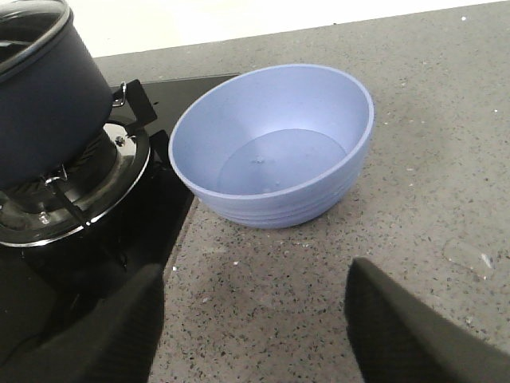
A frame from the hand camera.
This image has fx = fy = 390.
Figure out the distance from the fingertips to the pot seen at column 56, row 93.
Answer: roughly 10.2 inches
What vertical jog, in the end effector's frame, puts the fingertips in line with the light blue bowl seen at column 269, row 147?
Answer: down: 0.9 inches
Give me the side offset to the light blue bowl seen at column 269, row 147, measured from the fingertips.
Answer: right: 0.5 inches
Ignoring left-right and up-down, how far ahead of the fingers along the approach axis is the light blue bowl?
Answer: roughly 9.6 inches
